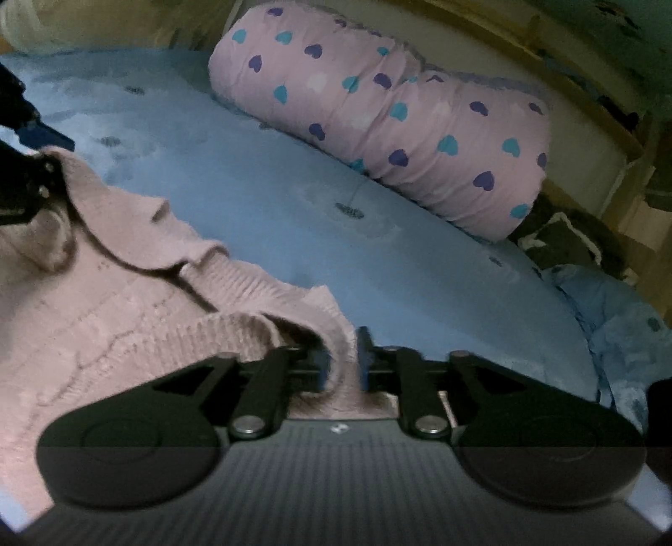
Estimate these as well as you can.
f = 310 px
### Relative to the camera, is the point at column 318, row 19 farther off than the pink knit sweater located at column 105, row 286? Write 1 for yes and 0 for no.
1

